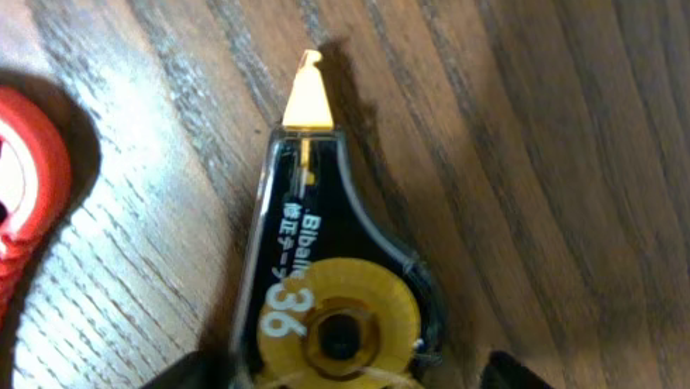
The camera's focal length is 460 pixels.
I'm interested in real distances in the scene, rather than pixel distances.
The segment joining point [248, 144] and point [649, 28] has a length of 0.075 m.
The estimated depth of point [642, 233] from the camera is 0.095 m.
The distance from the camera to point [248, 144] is 0.083 m.
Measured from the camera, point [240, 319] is 0.079 m away.
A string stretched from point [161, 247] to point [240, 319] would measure 0.022 m.
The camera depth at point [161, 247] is 0.087 m.
